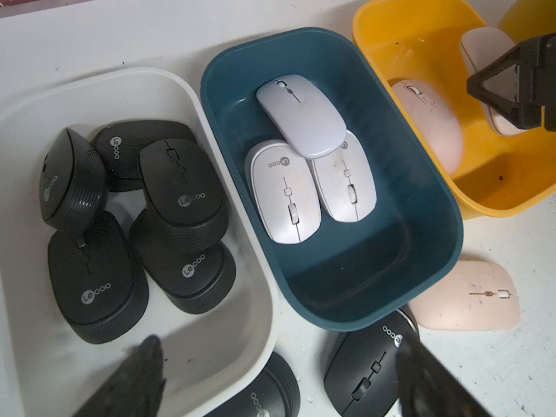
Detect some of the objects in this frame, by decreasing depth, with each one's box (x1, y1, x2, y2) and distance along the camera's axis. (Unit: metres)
- white computer mouse: [392, 80, 464, 175]; 0.322 m
- white computer mouse: [308, 130, 377, 223]; 0.292 m
- white computer mouse: [257, 74, 347, 159]; 0.287 m
- dark blue plastic bin: [201, 28, 463, 332]; 0.284 m
- white computer mouse: [245, 140, 321, 244]; 0.279 m
- black computer mouse: [93, 120, 196, 192]; 0.268 m
- black computer mouse: [128, 211, 236, 314]; 0.237 m
- black computer mouse: [140, 139, 228, 252]; 0.231 m
- black computer mouse: [48, 211, 148, 344]; 0.226 m
- black computer mouse: [39, 128, 107, 235]; 0.219 m

